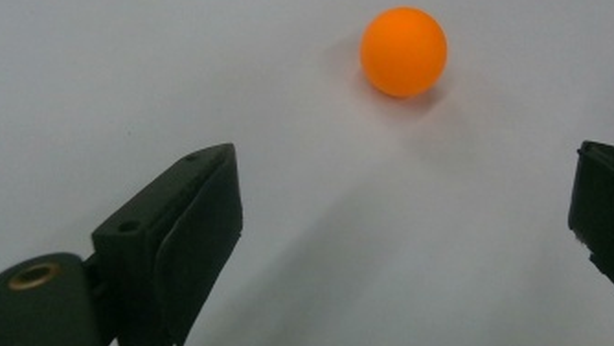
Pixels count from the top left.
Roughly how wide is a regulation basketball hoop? A regulation basketball hoop is about 46 centimetres (18 inches) across.
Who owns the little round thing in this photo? Can't tell from the photo.
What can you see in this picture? A plain orange ball rests on a pale grey-white surface, with dark gripper fingers at the left and right edges.
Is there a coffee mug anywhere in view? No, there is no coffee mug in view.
At what distance from the camera does the ball near (403, 52) appear? 167 millimeters
What's the minimum gripper opening that fits around the ball near (403, 52)? 39 millimeters
